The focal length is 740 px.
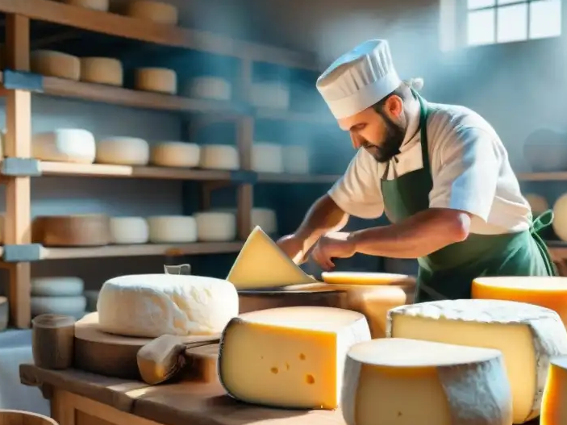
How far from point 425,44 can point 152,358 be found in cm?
373

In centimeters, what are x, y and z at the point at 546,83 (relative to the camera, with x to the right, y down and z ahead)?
(148, -72, 420)

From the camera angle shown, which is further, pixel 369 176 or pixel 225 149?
pixel 225 149

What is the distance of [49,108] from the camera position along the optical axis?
13.9 feet

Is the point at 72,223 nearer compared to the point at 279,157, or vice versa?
the point at 72,223

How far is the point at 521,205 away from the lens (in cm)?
220

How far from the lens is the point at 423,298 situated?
2274mm

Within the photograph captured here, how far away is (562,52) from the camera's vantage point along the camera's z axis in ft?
13.5

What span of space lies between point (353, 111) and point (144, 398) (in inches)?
44.9

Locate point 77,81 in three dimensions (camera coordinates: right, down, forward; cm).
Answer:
(-102, -65, 372)

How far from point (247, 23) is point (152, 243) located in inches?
87.7

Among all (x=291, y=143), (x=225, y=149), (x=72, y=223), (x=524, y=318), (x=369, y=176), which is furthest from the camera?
(x=291, y=143)

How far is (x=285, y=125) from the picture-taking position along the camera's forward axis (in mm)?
5241

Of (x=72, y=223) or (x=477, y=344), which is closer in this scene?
(x=477, y=344)

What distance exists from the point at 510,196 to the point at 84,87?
91.6 inches

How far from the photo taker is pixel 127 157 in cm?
387

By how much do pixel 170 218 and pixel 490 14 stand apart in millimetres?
2285

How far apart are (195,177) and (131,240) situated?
0.55 metres

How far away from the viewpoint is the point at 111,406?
136cm

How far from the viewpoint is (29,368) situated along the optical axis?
1571 mm

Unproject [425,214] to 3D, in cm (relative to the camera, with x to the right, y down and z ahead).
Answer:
(39, 0, 203)

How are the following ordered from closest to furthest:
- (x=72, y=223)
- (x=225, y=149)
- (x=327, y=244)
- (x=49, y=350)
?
(x=49, y=350) < (x=327, y=244) < (x=72, y=223) < (x=225, y=149)

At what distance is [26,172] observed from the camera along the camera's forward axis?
3391mm
